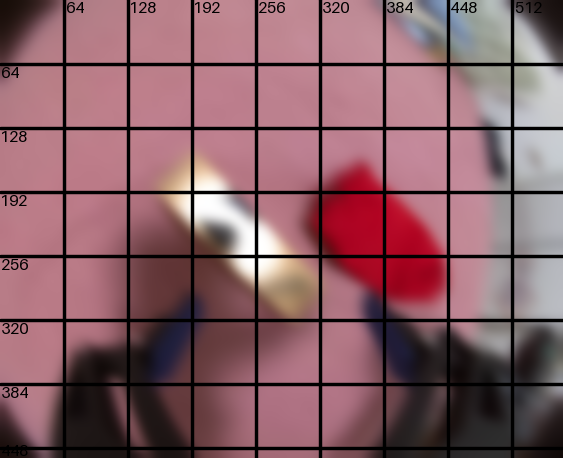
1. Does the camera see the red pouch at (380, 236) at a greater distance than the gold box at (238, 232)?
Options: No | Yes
Yes
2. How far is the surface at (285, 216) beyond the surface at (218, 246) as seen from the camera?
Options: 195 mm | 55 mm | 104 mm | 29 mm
55 mm
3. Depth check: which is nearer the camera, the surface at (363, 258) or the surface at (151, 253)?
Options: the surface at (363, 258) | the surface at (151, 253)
the surface at (151, 253)
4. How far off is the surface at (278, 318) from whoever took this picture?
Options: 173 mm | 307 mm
173 mm
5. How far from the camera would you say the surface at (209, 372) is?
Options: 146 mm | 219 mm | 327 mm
146 mm
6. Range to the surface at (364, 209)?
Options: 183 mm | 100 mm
183 mm
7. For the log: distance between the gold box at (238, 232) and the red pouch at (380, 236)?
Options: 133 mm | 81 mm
133 mm
